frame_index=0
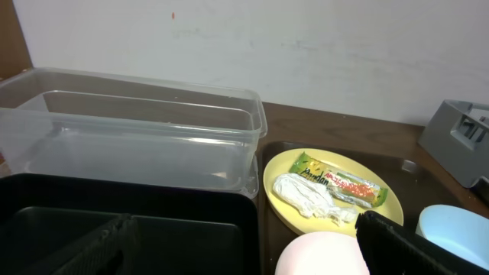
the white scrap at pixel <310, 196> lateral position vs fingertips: Right: 8.0 centimetres
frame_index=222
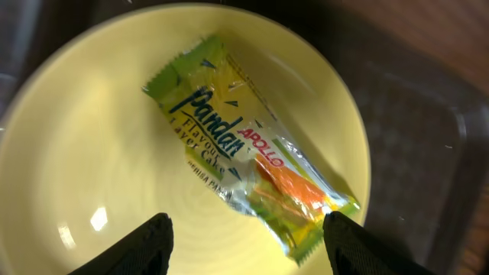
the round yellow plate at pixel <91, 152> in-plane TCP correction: Left: 7.8 centimetres and up: 1.1 centimetres
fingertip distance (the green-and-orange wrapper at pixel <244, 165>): 4.4 centimetres
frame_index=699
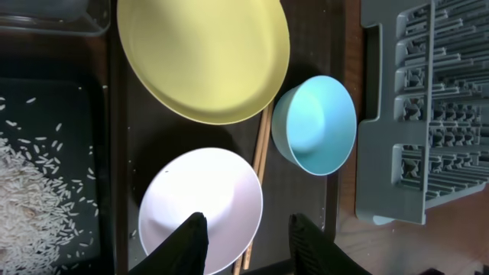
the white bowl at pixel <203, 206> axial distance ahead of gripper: 14.1 centimetres
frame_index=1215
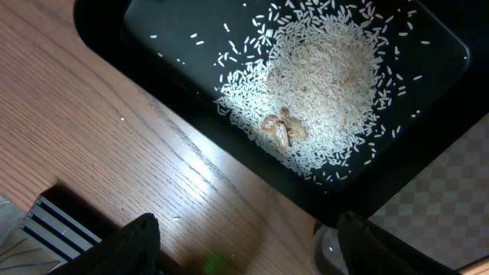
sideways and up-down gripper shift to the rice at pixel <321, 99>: Right: 6.4 centimetres and up: 0.9 centimetres
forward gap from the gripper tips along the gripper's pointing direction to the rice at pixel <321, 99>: 13.3 centimetres
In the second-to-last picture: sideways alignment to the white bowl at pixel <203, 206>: Left: 4.7 centimetres
